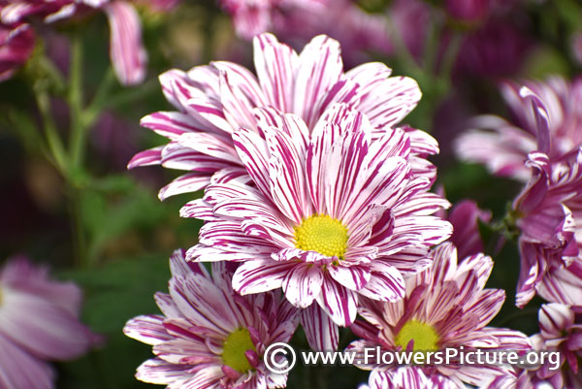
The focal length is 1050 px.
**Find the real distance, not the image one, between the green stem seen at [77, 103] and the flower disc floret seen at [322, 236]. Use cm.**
15.2

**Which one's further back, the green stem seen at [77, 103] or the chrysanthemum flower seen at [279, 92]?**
green stem

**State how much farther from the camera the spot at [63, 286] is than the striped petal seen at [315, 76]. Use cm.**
10.8

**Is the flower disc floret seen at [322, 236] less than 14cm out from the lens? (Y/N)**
N.

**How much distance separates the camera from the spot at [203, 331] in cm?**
26.1

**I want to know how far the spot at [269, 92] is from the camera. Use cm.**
27.9

